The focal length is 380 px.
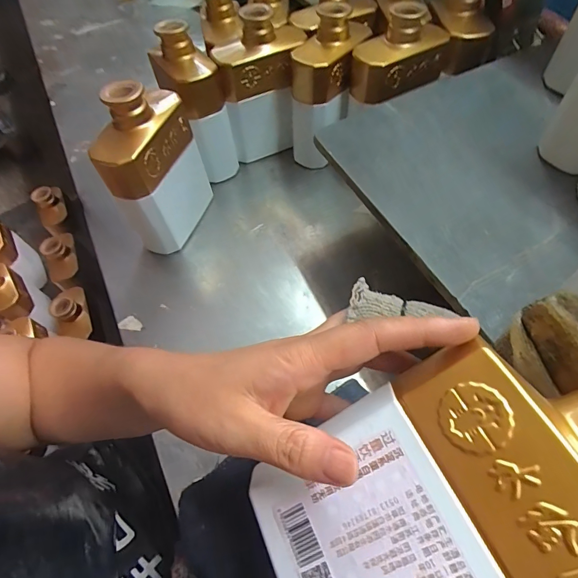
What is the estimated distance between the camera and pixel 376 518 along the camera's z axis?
0.161 metres

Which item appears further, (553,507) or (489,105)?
(489,105)

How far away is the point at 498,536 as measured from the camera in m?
0.140

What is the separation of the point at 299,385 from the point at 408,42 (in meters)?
0.414

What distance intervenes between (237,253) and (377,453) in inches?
12.73

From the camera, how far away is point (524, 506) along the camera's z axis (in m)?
0.137

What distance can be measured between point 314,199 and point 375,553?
0.412 meters

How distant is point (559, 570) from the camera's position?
128 mm

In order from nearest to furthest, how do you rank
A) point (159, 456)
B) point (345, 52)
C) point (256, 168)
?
point (159, 456) < point (345, 52) < point (256, 168)

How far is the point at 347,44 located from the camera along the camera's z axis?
16.64 inches

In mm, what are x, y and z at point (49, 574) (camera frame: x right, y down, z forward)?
(-116, 138, 184)

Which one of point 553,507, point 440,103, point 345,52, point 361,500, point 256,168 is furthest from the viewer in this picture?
point 256,168

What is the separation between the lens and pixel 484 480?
14.6cm

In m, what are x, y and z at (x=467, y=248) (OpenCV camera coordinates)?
(0.135, -0.030, 0.289)

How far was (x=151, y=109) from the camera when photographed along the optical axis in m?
0.362

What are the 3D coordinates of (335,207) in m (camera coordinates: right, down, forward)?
(0.060, -0.104, 0.488)

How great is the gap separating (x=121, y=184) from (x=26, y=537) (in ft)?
0.938

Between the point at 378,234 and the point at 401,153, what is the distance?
10.5cm

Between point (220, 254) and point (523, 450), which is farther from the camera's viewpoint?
point (220, 254)

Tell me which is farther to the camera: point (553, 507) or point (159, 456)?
point (159, 456)

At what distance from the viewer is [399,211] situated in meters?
0.328

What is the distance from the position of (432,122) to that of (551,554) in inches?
13.31

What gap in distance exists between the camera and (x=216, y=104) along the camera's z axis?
17.35 inches
